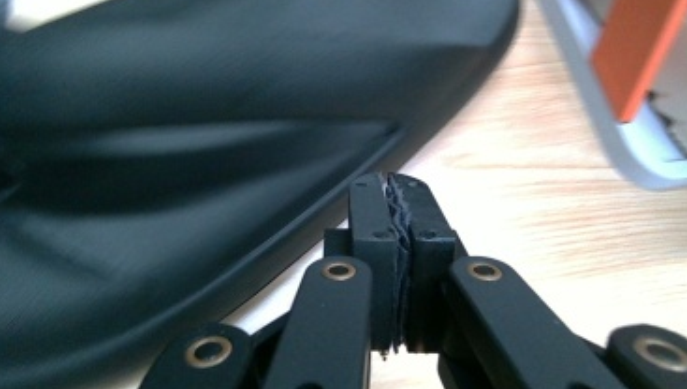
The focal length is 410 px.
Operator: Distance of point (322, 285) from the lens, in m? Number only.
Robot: 0.069
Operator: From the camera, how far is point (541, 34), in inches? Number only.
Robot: 8.7
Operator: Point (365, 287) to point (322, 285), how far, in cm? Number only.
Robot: 0.7
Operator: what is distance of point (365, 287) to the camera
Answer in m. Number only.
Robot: 0.069
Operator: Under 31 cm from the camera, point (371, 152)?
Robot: Yes
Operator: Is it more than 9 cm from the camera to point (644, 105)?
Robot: Yes
